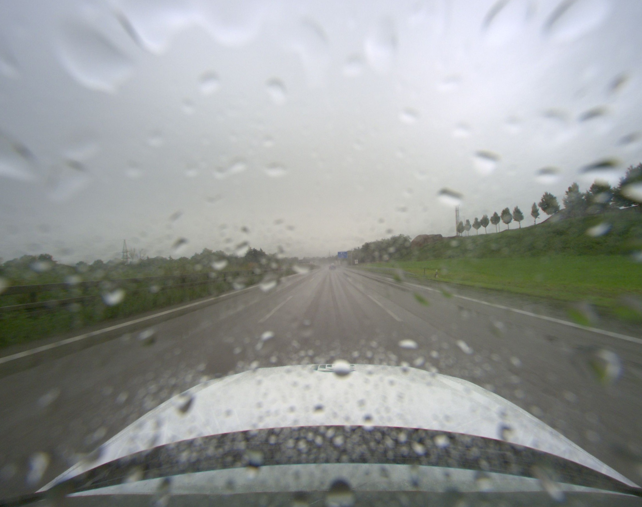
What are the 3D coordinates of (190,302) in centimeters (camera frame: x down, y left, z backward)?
(211, 569, -1180)

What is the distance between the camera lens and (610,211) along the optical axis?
38.7m

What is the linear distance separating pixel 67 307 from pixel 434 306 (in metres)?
10.6

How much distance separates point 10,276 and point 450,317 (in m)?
10.8

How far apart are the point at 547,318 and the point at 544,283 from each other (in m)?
11.5

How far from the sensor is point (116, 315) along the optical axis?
8321 millimetres

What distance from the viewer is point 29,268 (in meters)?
6.87

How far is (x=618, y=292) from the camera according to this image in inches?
432

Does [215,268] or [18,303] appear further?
[215,268]

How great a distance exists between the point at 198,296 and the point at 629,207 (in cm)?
5379

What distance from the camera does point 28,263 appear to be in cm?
772

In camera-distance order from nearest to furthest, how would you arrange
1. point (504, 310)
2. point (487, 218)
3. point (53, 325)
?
point (53, 325), point (504, 310), point (487, 218)

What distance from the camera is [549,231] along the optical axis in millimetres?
40505

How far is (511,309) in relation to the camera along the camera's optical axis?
820 cm

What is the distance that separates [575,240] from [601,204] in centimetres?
968

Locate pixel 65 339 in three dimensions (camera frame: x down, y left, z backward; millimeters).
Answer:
(1860, 5534, -5914)

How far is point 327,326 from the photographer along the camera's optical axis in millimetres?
6496

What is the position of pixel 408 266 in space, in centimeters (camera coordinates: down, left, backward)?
(254, -1634, -4975)

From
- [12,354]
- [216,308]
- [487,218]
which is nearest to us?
[12,354]

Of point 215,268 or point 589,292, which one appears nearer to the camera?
point 589,292

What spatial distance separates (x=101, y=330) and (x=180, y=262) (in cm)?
697

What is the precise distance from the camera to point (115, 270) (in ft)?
32.0

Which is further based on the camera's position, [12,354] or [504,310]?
[504,310]
